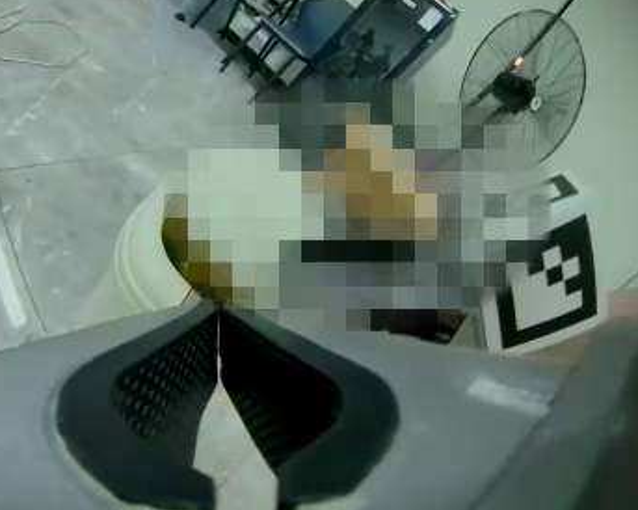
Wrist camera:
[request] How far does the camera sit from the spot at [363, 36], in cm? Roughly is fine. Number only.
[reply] 112
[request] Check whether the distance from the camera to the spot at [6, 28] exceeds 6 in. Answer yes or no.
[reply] yes
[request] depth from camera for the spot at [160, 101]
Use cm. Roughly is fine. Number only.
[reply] 83
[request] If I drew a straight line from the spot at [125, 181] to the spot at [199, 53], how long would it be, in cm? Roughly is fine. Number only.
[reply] 126
